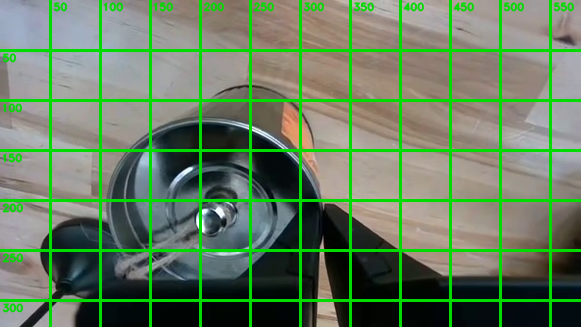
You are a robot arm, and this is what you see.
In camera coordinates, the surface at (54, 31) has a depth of 15.5 cm.
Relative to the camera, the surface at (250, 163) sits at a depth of 10.2 cm.
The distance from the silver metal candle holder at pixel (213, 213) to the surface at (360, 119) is 10.9 cm.
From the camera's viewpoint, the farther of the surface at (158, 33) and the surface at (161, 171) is the surface at (158, 33).
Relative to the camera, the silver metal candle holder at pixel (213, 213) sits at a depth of 10.0 cm.
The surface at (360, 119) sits 17.5 cm from the camera.
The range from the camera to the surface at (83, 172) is 18.4 cm.
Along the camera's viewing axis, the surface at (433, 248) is 20.8 cm out.
